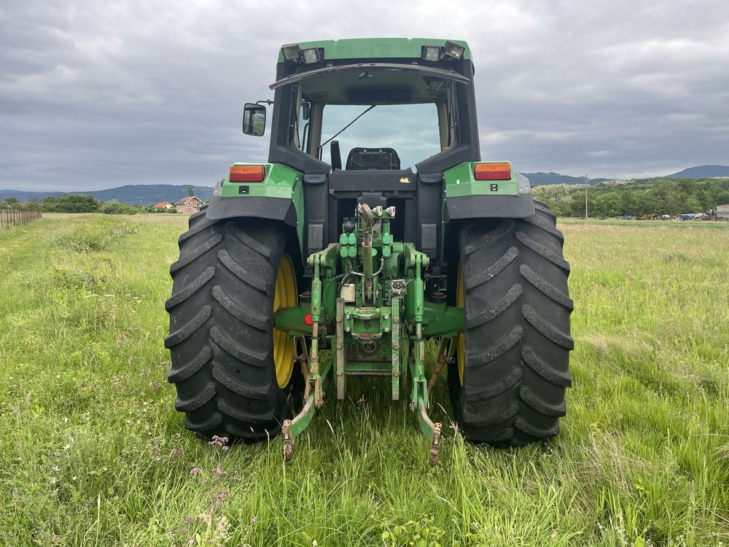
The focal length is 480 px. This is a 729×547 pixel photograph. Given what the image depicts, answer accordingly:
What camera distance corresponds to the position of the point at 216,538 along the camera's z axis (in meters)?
1.70

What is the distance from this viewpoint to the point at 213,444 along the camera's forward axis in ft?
8.42

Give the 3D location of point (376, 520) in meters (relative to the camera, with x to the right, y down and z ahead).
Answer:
(0.05, 1.02, 2.00)

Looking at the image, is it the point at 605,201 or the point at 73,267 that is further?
the point at 605,201

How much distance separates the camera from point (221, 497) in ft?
6.56

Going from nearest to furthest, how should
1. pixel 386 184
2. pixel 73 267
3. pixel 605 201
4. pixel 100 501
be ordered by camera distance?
1. pixel 100 501
2. pixel 386 184
3. pixel 73 267
4. pixel 605 201

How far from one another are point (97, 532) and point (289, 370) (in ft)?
4.97

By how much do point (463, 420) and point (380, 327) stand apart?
633 millimetres

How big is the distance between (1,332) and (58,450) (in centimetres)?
333

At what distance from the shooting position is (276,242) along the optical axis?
2697 millimetres

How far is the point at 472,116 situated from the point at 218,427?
2.54 m

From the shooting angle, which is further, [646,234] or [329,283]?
[646,234]

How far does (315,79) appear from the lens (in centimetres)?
367

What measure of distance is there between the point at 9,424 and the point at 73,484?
2.92 feet

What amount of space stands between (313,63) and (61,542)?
10.0 feet

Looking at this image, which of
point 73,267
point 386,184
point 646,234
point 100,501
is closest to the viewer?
point 100,501

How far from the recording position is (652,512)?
203 centimetres

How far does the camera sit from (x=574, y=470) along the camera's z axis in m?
2.38

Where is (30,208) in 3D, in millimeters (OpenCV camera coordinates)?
(-26152, -5048, 37844)

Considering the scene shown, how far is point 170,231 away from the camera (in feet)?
69.3

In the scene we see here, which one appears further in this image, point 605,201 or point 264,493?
point 605,201

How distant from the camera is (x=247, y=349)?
245cm

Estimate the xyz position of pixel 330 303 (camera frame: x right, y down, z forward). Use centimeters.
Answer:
(-19, 17, 276)
